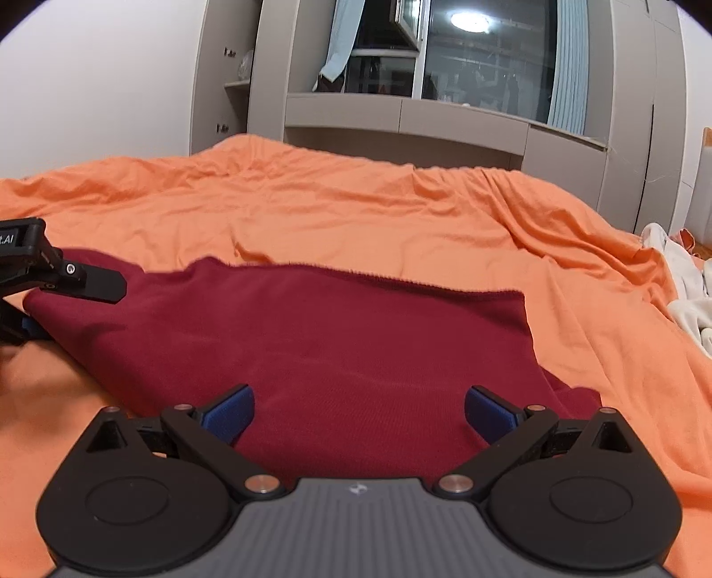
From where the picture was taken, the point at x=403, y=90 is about 209 cm away.
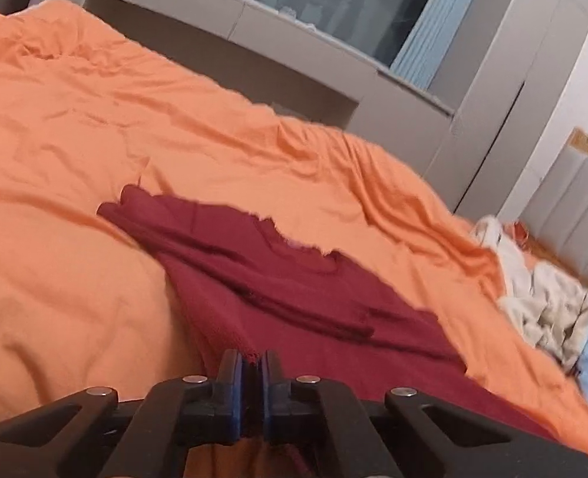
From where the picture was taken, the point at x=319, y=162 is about 113 cm away.
